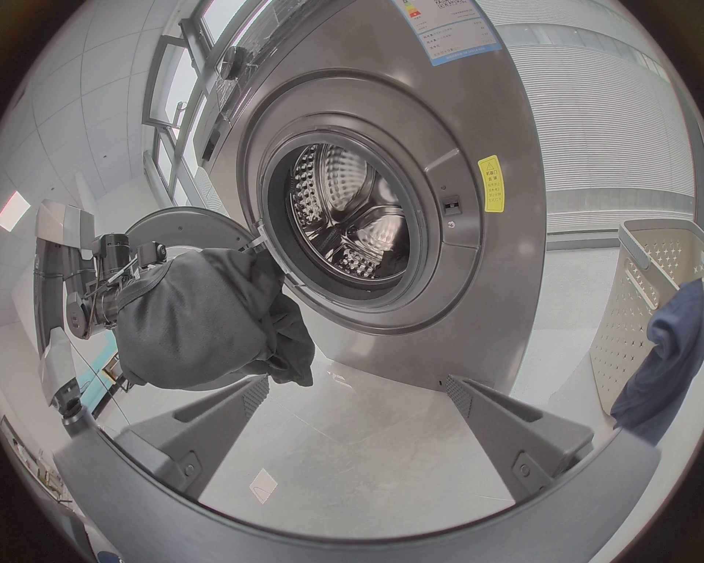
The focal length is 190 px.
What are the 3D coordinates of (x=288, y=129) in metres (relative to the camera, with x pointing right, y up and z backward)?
(-0.092, 0.213, -0.218)

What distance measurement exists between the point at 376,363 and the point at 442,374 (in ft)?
0.605

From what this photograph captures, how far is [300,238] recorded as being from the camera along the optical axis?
44.5 centimetres

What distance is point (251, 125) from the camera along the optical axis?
230mm

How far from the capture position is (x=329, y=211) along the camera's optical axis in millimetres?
645

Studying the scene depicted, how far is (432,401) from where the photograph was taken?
422mm

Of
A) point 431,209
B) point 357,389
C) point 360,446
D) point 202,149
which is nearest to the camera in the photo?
point 431,209

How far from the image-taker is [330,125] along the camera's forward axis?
0.622 ft

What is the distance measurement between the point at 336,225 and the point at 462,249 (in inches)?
20.05

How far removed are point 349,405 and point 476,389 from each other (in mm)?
549

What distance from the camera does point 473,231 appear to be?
0.183m

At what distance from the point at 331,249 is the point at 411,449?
1.981ft

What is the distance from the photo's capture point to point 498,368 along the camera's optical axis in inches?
10.85

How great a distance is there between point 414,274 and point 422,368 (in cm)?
25.9

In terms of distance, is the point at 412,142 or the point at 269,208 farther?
the point at 269,208

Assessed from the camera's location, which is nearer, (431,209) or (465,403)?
(465,403)

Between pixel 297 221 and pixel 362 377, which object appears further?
pixel 362 377

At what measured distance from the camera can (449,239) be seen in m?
0.207

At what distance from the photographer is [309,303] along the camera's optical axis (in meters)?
0.479

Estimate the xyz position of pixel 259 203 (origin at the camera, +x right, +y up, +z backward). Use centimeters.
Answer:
(-19.3, 15.8, -35.3)

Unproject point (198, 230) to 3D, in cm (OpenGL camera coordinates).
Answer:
(-32.3, 10.4, -32.5)

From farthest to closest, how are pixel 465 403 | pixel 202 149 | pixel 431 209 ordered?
1. pixel 202 149
2. pixel 431 209
3. pixel 465 403

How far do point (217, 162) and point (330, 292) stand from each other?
0.393 m
